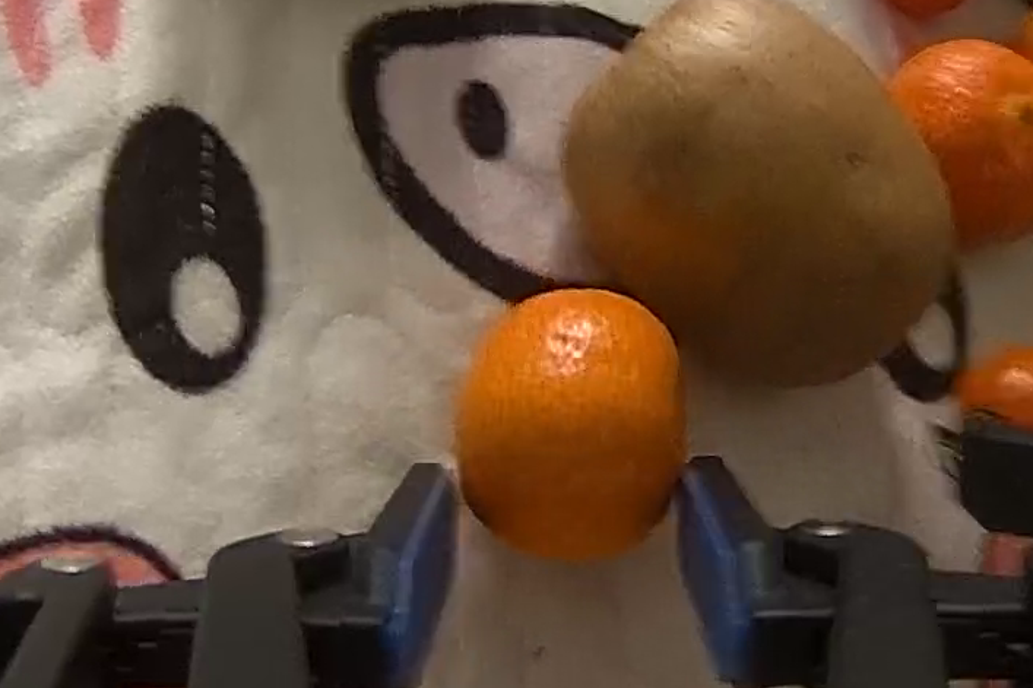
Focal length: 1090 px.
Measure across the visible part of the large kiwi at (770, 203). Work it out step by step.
Actual size ≈ 6.5 cm
Opposite edges: (610, 64), (914, 327)
Size in pixels = √((914 − 610)² + (327 − 64)²) = 402 px
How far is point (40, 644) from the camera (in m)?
0.077
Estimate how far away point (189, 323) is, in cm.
16.4
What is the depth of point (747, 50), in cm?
16.3
